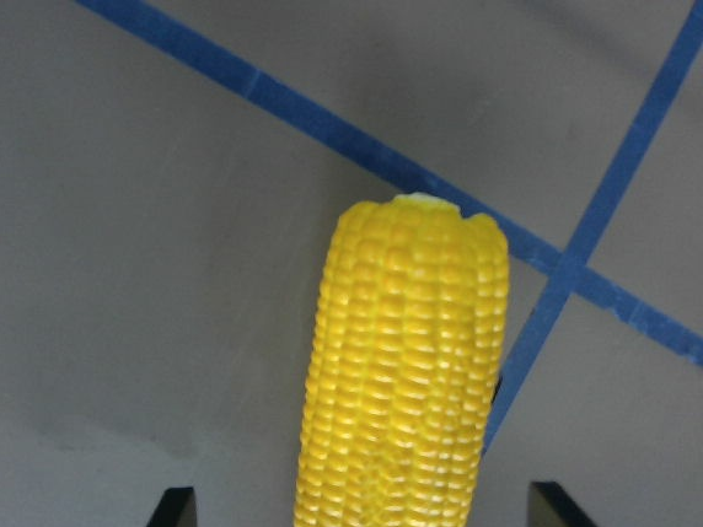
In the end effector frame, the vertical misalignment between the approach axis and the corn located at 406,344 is 5 cm up.
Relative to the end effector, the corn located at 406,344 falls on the right.
